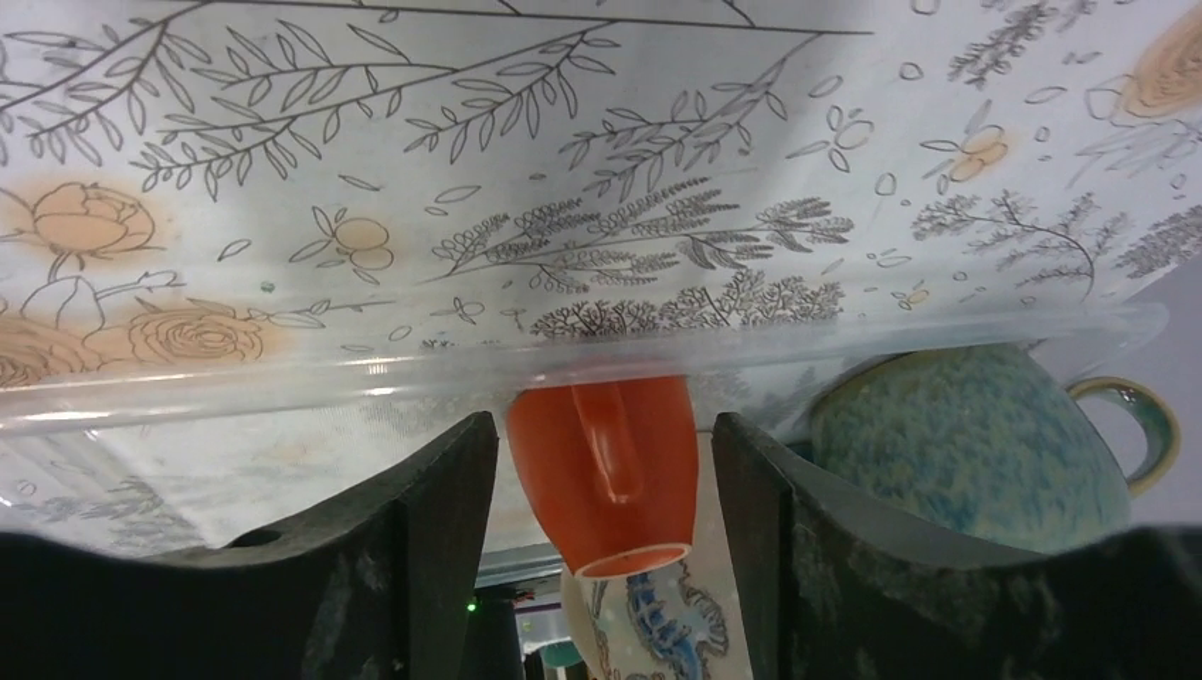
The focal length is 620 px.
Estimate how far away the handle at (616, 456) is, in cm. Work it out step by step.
Actual size ≈ 3.5 cm
Edges: (592, 384), (631, 500)
Size in the image = sqrt((631 - 592)^2 + (500 - 384)^2) = 122 px
Depth = focal length * actual size / size in the image = 620 * 3.5 / 122 = 17.8 cm
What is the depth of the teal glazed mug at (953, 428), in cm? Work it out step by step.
Actual size ≈ 12.6 cm
Edges: (831, 391), (1147, 487)
Size in the image = sqrt((1147 - 831)^2 + (487 - 391)^2) = 330 px
Depth = focal length * actual size / size in the image = 620 * 12.6 / 330 = 23.7 cm
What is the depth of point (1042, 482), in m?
0.203
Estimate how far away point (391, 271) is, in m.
0.135
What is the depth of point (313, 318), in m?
0.143
